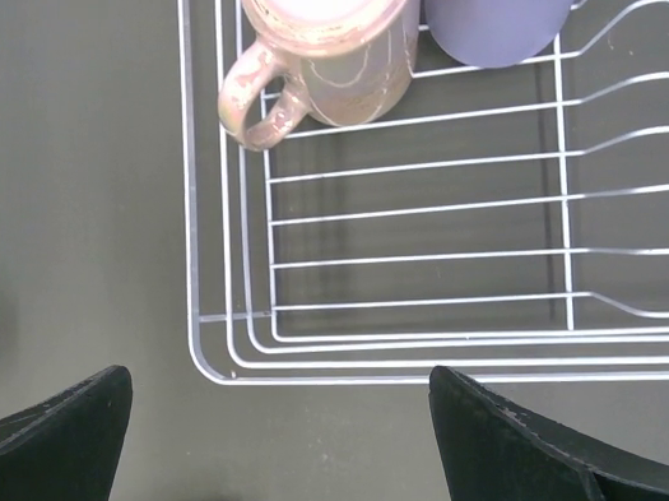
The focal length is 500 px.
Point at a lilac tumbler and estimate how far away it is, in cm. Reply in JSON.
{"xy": [496, 24], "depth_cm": 27.4}
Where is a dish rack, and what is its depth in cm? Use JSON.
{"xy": [228, 362], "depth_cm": 37.1}
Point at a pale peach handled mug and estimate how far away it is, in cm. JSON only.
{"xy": [330, 56], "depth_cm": 22.9}
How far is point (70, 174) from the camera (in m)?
0.40
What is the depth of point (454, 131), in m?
0.34
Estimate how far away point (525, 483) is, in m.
0.09
